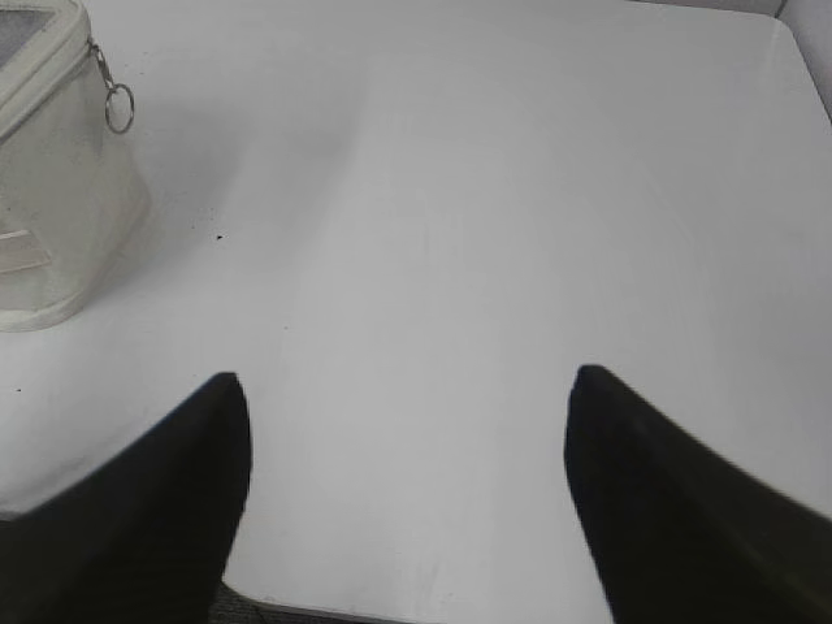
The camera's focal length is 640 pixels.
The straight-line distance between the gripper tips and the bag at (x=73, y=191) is 12 inches.
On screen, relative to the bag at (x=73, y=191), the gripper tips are lower.
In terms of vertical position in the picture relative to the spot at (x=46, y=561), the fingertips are further up.
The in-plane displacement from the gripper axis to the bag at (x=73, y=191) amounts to 7 inches to the left and 1 inch down.
